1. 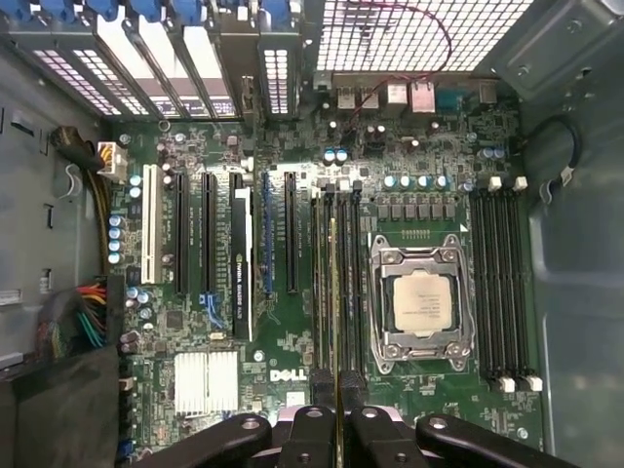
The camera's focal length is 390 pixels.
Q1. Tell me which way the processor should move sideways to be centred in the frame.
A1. left

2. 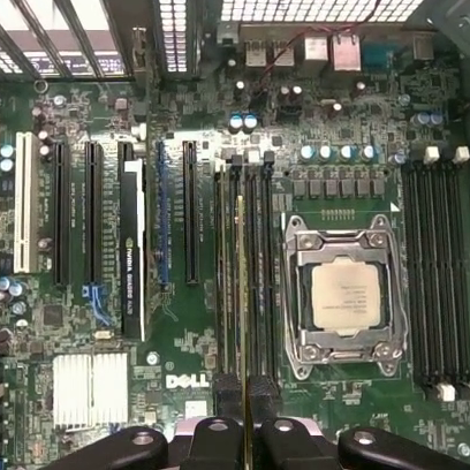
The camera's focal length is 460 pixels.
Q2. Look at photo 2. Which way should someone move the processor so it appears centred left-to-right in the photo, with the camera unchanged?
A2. left

